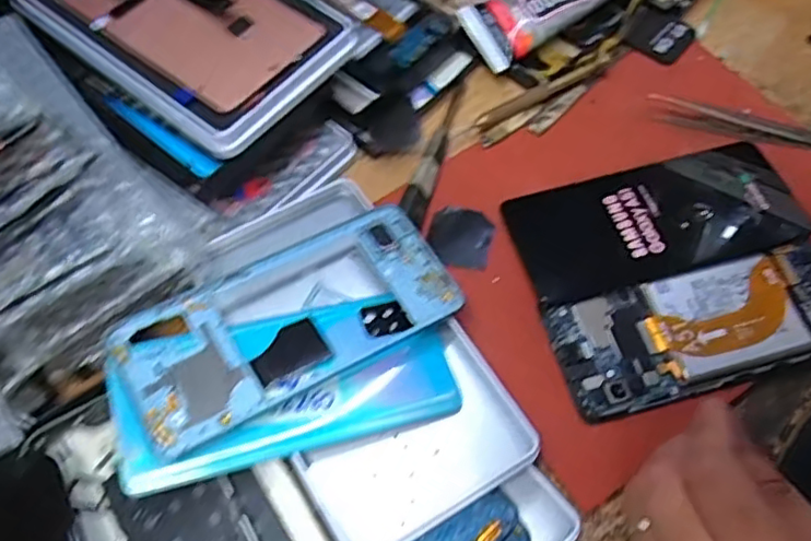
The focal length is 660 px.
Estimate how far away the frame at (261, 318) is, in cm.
32.0
